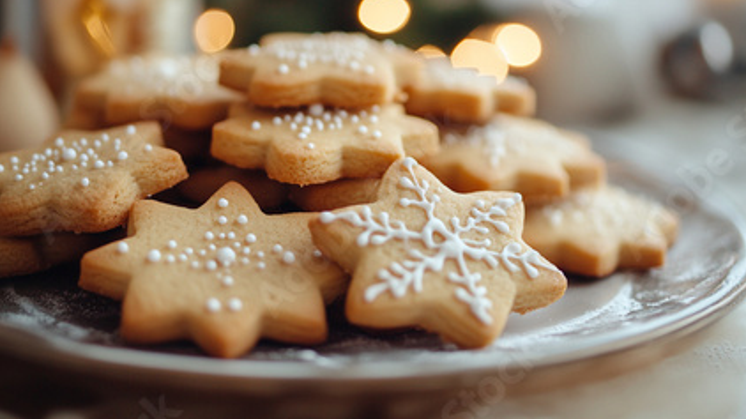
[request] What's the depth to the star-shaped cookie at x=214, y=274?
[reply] about 30.1cm
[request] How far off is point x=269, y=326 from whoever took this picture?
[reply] about 29.3cm
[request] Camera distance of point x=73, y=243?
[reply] about 32.9cm
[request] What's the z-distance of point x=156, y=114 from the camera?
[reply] about 36.6cm
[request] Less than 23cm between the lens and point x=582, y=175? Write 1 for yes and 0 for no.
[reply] 0
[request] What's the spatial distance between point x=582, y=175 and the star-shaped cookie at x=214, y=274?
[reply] about 14.3cm
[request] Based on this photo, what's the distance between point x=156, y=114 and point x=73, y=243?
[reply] about 5.8cm
